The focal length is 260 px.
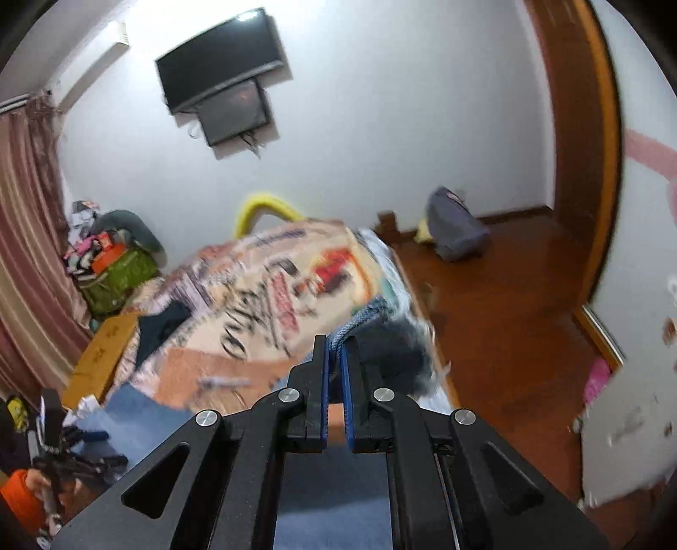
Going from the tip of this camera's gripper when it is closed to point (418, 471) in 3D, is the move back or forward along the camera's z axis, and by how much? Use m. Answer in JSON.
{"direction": "back", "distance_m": 0.078}

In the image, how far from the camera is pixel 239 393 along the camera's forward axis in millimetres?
434

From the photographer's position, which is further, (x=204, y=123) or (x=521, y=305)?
(x=204, y=123)

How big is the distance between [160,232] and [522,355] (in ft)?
7.469

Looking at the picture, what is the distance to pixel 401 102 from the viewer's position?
3.955 ft

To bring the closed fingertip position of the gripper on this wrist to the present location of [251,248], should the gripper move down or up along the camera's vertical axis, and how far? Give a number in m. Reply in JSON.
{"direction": "up", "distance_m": 0.141}

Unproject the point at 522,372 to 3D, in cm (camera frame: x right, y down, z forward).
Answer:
(73.5, 35.2, 75.8)

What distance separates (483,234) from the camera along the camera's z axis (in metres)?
1.270

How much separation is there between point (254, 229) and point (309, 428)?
1.685 metres

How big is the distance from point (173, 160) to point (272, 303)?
1397 mm

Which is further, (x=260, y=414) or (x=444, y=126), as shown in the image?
(x=444, y=126)

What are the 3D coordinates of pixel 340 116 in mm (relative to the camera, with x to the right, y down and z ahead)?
(56, -928, 1263)

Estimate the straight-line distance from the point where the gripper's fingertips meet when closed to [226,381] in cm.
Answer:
41.6

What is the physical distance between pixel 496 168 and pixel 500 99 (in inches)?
19.97

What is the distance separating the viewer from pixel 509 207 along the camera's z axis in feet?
5.191

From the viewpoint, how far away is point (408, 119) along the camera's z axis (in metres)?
1.264

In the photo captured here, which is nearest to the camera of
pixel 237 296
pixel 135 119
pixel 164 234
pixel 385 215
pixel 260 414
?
pixel 260 414

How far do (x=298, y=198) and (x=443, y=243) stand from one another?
906mm

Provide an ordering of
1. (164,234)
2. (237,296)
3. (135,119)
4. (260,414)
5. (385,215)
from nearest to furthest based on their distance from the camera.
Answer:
(260,414) → (237,296) → (385,215) → (135,119) → (164,234)

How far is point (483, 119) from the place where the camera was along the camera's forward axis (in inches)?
48.06

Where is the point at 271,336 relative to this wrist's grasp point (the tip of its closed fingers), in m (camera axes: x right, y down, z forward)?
(-0.130, 0.084, 0.417)

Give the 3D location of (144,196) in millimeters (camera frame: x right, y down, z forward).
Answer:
(-1325, -603, 1438)

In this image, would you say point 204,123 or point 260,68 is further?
point 204,123

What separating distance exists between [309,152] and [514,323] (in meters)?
1.400

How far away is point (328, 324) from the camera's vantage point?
50.8cm

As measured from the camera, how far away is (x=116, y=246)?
1353 millimetres

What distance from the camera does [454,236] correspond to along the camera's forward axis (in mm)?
1330
